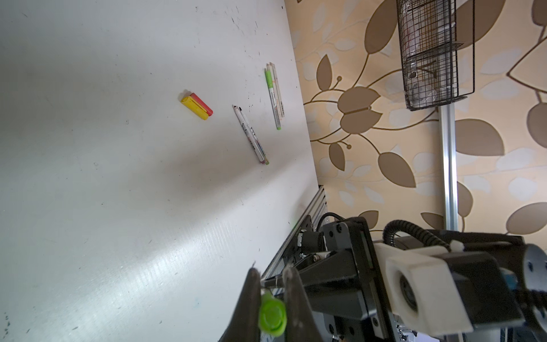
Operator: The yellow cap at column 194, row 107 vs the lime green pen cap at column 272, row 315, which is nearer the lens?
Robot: The lime green pen cap
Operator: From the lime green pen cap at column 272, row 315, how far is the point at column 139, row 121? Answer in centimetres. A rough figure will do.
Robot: 25 cm
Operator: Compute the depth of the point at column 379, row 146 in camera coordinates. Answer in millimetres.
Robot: 679 mm
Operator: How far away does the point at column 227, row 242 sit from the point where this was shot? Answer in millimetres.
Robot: 331 mm
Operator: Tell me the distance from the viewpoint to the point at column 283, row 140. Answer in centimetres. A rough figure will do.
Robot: 54 cm
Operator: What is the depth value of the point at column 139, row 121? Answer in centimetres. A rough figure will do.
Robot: 23 cm
